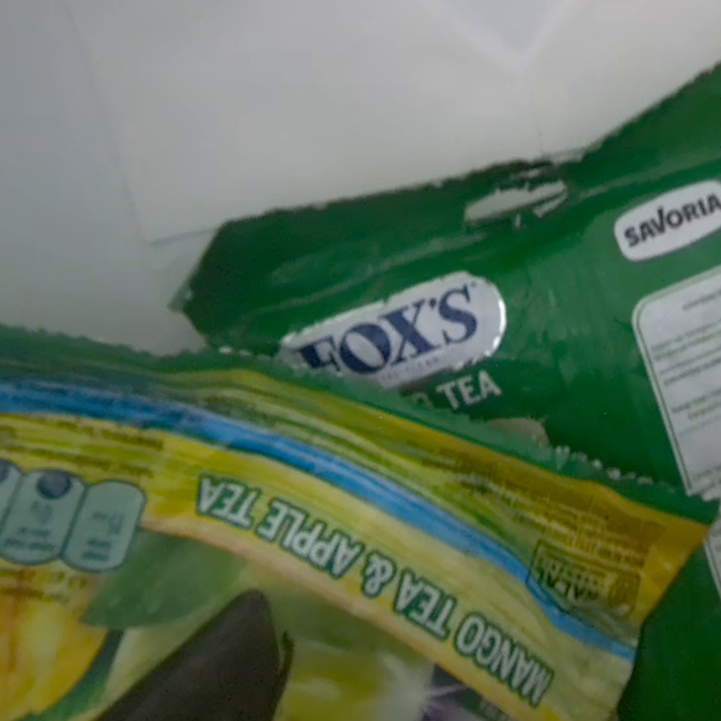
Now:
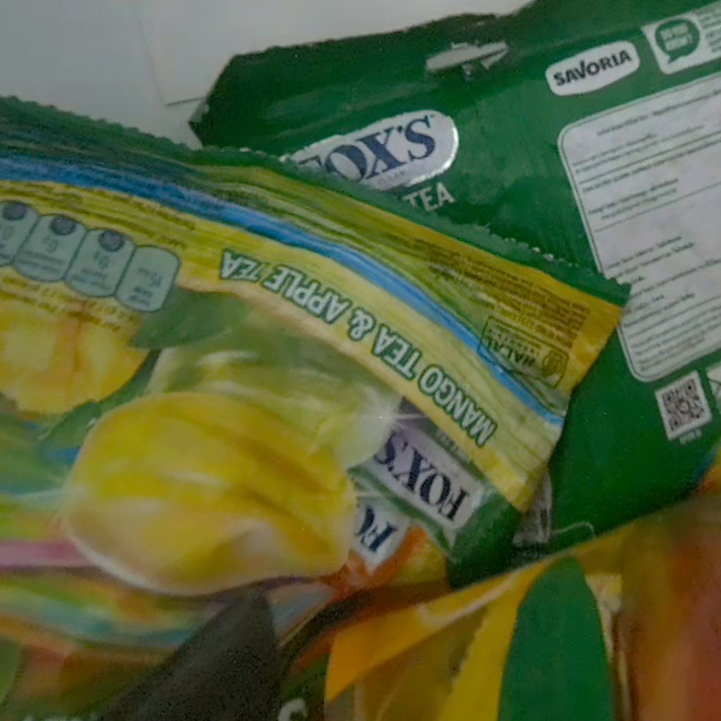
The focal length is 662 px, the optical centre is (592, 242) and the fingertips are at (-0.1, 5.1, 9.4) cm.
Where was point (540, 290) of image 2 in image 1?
[603, 505]
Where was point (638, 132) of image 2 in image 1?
out of view
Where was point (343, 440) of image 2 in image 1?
out of view
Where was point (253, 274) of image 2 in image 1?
[240, 510]
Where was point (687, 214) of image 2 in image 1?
out of view
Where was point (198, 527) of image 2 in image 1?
out of view
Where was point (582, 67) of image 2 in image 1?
[660, 218]
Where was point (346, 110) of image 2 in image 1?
[366, 272]
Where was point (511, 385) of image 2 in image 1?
[569, 626]
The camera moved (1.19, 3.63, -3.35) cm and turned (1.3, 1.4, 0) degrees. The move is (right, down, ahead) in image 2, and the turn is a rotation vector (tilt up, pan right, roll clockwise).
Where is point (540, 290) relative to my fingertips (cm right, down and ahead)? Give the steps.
In image 1: (603, 505)
Lens distortion: small
Without the rotation = (603, 505) rotated by (-1.3, -1.4, 0) degrees = (587, 523)
Parallax in y = 523 - 290 = 233 px
Pixels from centre = 523 - 242 = 281 px
Depth = (focal length × move down - pixels from centre × move ahead) / parallax = (662 × 3.63 - 281 × (-3.35)) / 233 = (2403.06 - (-941.35)) / 233 = 3344.41 / 233 = 14.4 cm
Right of the camera = (x - centre x) × depth / focal length = (540 - 592) × 14.4 / 662 = -1.1 cm
Down from the camera = (y - centre y) × depth / focal length = (290 - 242) × 14.4 / 662 = 1.0 cm
Offset = (right, down, depth) - fingertips = (-1.1, 1.0, 14.4) - (-0.1, 5.1, 9.4) = (-1.0, -4.1, 5.0) cm
Would closing now pinch that exact spot? no
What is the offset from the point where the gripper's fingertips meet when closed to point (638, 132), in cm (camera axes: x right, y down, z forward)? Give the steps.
In image 1: out of view, so can't triangulate
Depth ≈ 15.3 cm
Right of the camera = (x - centre x) × depth / focal length = (638 - 592) × 15.3 / 662 = 1.1 cm
Down from the camera = (y - centre y) × depth / focal length = (132 - 242) × 15.3 / 662 = -2.5 cm
Offset = (right, down, depth) - fingertips = (1.1, -2.5, 15.3) - (-0.1, 5.1, 9.4) = (1.2, -7.6, 5.9) cm
Would closing now pinch that exact spot? no
